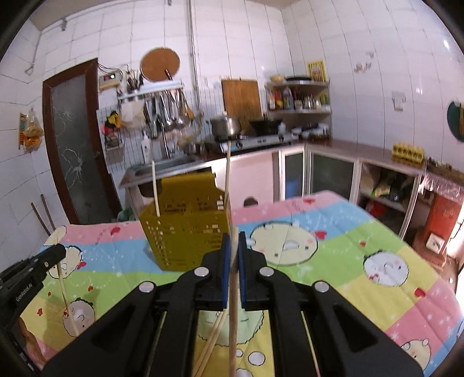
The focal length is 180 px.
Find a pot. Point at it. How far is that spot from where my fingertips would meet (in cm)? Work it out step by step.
Where the fingertips would meet: pixel (234, 239), depth ~ 12.9 cm
Pot: pixel (224, 127), depth ~ 133.3 cm
Forward = object depth - fingertip depth = 133.3 - 12.9 = 120.4 cm
Right of the fingertips ~ -6.2 cm
Down from the fingertips ~ -52.4 cm
Total distance = sqrt(forward**2 + right**2 + down**2) = sqrt(120.4**2 + (-6.2)**2 + (-52.4)**2) = 131.5 cm
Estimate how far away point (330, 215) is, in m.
0.401
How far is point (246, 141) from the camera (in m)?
1.322
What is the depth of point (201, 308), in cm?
6.6
